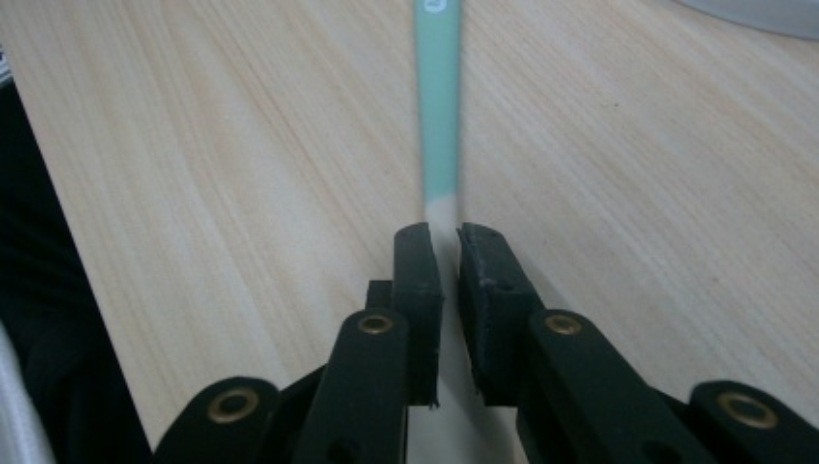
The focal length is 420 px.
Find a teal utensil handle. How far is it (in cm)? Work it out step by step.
Position in the image: (441, 176)
Opposite edges: (420, 102), (458, 102)
Size in pixels = 458 − 420 = 38 px
True size ≈ 1.2 cm
Distance from the camera = focal length × true size / size in pixels = 420 × 1.2 / 38 = 13.3 cm
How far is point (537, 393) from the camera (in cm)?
6.6
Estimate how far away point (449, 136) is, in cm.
12.6
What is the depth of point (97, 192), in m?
0.139
